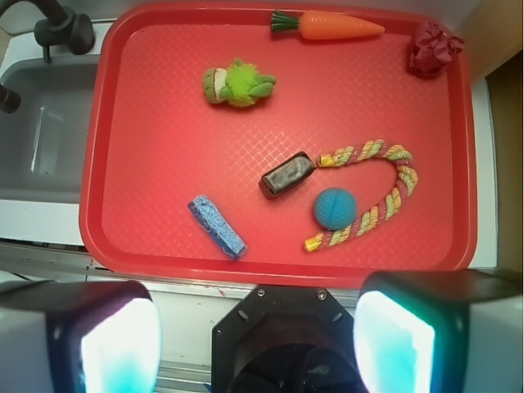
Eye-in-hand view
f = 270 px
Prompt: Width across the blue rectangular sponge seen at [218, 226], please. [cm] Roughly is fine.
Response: around 2 cm

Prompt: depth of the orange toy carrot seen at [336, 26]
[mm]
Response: around 281 mm

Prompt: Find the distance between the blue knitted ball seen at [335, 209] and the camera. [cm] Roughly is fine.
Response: around 25 cm

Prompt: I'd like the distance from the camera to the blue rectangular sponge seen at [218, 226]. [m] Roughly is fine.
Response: around 0.26 m

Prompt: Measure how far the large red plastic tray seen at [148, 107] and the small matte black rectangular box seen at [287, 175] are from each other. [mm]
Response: around 179 mm

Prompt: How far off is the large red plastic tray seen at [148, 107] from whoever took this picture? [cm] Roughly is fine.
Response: around 30 cm

